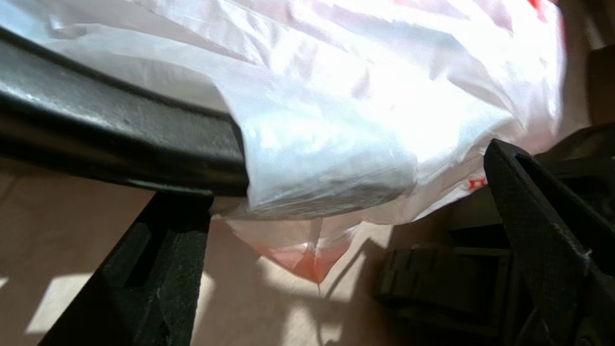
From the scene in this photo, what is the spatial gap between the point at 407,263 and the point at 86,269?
284mm

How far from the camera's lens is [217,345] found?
37.4 cm

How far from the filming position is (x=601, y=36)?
1036mm

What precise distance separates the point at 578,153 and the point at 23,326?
0.472 metres

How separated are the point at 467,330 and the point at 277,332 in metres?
0.179

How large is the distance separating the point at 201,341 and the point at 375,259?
208 mm

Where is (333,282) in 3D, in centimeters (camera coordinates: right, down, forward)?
(2.8, 11.9, 45.5)

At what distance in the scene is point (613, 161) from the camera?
0.337 metres

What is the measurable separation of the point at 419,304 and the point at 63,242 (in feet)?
1.012

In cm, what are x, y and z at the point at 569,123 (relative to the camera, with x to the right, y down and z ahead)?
(57.7, -10.9, 90.7)

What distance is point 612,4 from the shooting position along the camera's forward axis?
0.981 m

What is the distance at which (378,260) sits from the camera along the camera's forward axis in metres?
0.475

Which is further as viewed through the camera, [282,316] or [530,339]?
[282,316]

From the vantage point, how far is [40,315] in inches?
11.35

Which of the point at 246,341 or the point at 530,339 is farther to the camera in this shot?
the point at 246,341

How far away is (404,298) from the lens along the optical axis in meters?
0.406

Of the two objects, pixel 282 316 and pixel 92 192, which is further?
pixel 282 316

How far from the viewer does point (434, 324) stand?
1.267 feet

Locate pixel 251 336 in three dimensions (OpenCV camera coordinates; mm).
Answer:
(-53, 155, 396)

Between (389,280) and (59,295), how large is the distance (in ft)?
0.956

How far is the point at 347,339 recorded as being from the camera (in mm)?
457
